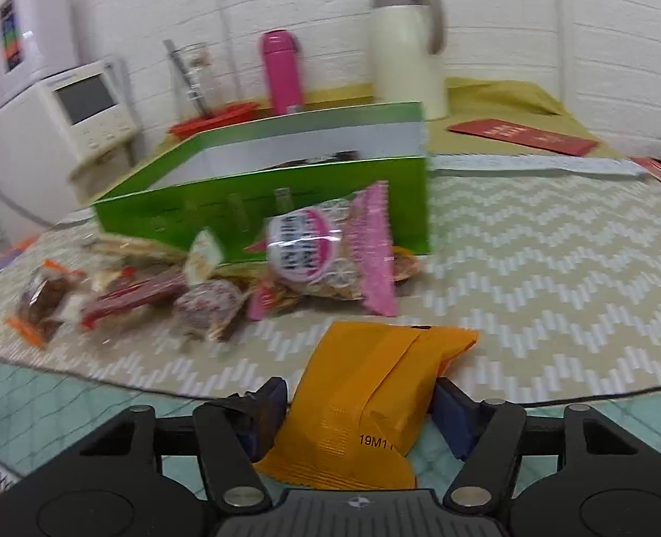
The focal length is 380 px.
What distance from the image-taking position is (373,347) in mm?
140

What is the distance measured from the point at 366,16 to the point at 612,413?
74.8 centimetres

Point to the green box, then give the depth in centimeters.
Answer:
[265, 195], 25.5 centimeters

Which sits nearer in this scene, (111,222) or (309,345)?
(309,345)

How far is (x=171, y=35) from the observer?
705 millimetres

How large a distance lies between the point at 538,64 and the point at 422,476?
0.776 m

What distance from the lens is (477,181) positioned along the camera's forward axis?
0.354 meters

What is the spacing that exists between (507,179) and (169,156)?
1.196 ft

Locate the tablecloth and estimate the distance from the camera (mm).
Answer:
[566,273], 215 mm

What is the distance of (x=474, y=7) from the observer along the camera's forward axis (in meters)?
0.578

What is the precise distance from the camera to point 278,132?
0.439 meters

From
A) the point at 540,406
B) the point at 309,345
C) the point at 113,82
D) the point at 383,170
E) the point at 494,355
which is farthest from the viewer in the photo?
the point at 113,82

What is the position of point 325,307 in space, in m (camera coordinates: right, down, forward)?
(-0.003, 0.023, 0.230)

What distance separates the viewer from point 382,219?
0.224 meters

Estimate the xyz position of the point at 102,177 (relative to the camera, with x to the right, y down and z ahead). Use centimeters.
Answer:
(-52.6, -21.3, 76.5)

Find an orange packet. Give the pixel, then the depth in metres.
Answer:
(373, 398), 0.120 metres

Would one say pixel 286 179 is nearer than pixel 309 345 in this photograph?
No

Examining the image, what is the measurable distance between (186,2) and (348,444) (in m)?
0.898

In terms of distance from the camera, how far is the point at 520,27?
57.5cm

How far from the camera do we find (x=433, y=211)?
31.1cm
